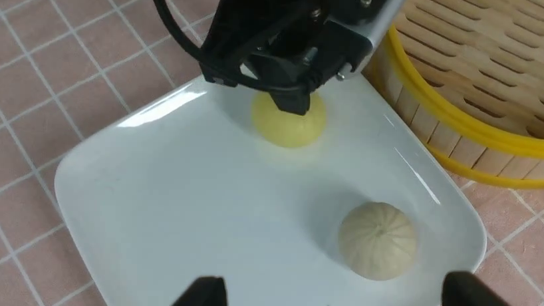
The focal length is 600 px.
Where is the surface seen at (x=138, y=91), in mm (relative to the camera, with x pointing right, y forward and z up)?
(-106, 493, 49)

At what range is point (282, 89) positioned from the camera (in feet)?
1.133

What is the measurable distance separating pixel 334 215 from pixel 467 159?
10.5 cm

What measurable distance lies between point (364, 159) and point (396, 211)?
0.064 meters

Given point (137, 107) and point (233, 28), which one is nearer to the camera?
point (233, 28)

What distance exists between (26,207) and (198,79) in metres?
0.156

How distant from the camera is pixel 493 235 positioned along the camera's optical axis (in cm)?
43.2

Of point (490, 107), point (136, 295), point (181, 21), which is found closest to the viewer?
point (136, 295)

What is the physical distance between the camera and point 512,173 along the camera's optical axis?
0.428 meters

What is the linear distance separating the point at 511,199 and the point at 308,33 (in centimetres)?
21.6

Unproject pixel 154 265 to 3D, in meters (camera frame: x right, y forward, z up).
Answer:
(-0.082, 0.426, -0.078)

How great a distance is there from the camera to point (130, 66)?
50.3 cm

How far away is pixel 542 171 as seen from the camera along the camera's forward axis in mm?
420

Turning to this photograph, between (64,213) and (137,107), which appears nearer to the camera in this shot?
(64,213)

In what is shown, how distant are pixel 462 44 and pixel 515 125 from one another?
79mm

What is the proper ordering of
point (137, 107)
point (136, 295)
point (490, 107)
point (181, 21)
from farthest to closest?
point (181, 21) > point (137, 107) > point (490, 107) > point (136, 295)

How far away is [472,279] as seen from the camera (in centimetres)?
11.0

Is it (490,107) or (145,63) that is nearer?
(490,107)

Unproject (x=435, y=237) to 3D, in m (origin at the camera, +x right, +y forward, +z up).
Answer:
(0.116, 0.423, -0.061)

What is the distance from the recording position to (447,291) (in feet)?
0.354

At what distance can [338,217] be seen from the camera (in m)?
0.436

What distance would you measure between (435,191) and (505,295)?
3.40 inches

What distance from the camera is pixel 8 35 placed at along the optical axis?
519 mm
